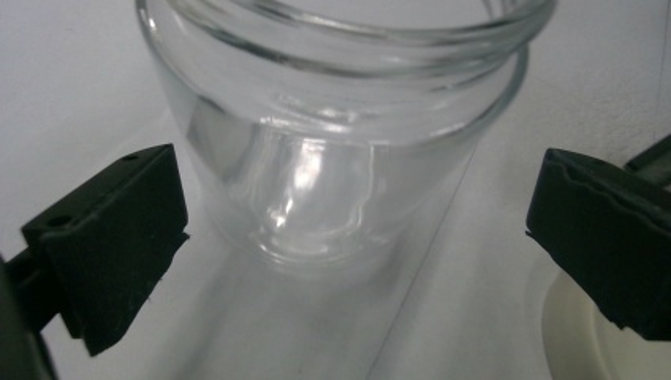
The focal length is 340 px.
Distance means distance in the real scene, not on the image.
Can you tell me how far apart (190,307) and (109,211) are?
0.07 m

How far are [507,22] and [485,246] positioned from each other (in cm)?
18.2

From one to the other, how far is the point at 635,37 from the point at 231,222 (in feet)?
1.10

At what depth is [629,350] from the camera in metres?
0.12

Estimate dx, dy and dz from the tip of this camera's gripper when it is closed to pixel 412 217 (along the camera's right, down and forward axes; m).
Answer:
(0.030, 0.017, 0.047)

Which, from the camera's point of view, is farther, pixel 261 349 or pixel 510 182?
pixel 510 182

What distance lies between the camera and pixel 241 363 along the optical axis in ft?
0.38

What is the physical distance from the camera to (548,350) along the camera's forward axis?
133 mm

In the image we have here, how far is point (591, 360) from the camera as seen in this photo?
117 mm

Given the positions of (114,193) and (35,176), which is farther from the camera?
(35,176)

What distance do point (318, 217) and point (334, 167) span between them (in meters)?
0.03

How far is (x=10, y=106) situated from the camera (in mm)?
151

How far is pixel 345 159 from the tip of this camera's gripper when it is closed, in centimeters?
5.5

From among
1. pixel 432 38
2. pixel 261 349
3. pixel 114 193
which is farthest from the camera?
pixel 432 38

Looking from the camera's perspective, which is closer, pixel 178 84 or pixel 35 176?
pixel 35 176

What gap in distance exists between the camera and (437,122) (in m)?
0.18

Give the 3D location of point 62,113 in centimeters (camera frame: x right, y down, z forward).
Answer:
(-12.3, -3.5, 15.4)

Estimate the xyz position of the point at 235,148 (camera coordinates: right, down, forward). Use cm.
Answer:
(-4.5, -1.9, 15.5)

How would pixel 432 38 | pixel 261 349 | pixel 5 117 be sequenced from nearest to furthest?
1. pixel 261 349
2. pixel 5 117
3. pixel 432 38

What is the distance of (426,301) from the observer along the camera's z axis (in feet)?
0.45

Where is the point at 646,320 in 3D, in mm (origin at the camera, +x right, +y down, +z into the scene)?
(55, 23, 61)

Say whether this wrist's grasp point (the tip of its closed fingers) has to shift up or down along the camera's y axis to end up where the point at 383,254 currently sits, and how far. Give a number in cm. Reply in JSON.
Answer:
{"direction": "down", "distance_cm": 3.1}

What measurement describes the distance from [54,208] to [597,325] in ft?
0.53

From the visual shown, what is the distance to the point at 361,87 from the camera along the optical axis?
0.604ft

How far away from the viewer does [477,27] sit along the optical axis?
235 mm

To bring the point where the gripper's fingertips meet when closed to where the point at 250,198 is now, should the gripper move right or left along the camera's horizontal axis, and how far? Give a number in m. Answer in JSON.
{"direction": "left", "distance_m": 0.039}

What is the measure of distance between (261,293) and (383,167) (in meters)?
0.08
